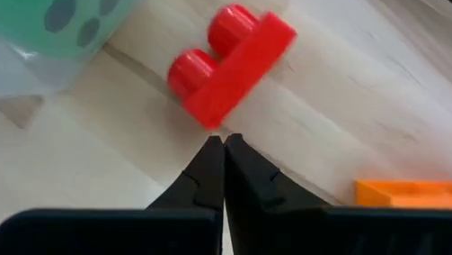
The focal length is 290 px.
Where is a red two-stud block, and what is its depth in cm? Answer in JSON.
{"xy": [211, 84], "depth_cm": 14.1}
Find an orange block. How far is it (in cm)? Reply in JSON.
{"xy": [422, 195], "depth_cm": 14.1}
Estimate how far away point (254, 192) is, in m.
0.06
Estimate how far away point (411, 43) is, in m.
0.17
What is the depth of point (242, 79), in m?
0.14
